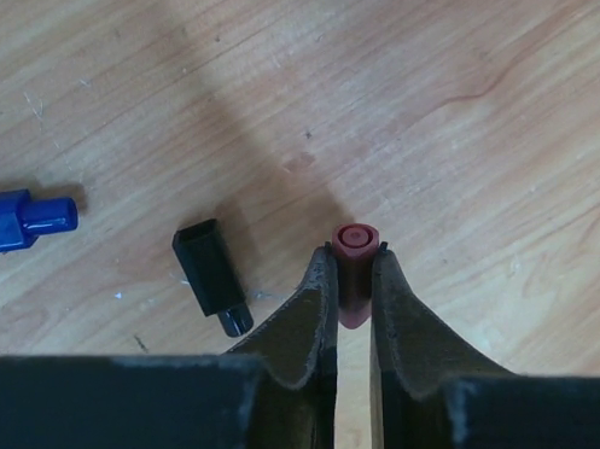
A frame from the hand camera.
To reach the small black cap near (x=198, y=245), the hand has to go left.
